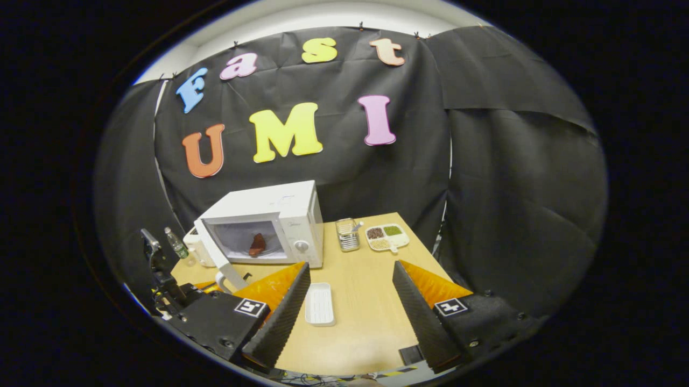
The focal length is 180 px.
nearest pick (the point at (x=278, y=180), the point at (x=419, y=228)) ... the point at (x=278, y=180)
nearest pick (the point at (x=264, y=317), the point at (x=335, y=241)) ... the point at (x=264, y=317)
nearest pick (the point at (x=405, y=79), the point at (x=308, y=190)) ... the point at (x=308, y=190)
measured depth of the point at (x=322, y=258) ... 57.7 cm
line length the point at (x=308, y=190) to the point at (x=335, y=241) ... 25.4 cm
